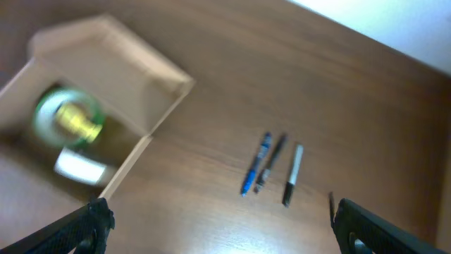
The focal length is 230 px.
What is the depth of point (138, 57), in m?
0.43
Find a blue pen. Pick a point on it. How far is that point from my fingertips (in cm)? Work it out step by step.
Where the fingertips would meet: pixel (222, 210), depth ≈ 9.5 cm
Blue pen: pixel (265, 144), depth ≈ 49.2 cm
Ahead = object depth - fingertip depth = 49.2 - 9.5 = 39.7 cm
Right of the fingertips ≈ 9.0 cm
Down from the fingertips ≈ 0.4 cm
Distance = sqrt(ahead^2 + right^2 + down^2) = sqrt(39.7^2 + 9.0^2 + 0.4^2) = 40.7 cm
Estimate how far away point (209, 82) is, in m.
0.48
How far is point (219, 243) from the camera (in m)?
0.45
